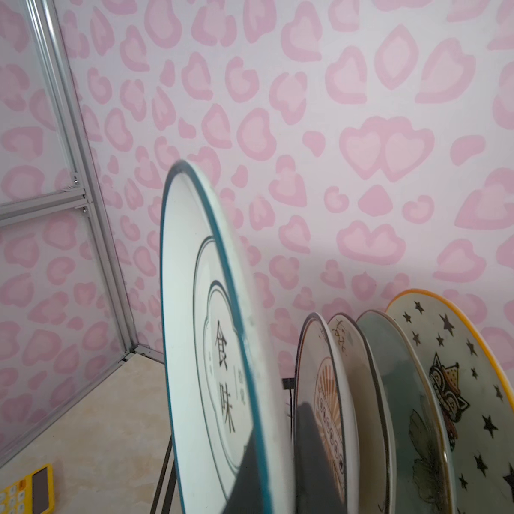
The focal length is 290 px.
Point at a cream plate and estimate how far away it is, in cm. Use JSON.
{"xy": [222, 370], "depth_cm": 16.1}
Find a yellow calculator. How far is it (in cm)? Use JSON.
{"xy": [28, 497], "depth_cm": 46.1}
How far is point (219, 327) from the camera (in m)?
0.155
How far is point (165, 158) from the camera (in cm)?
54.3
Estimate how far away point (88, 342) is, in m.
0.710
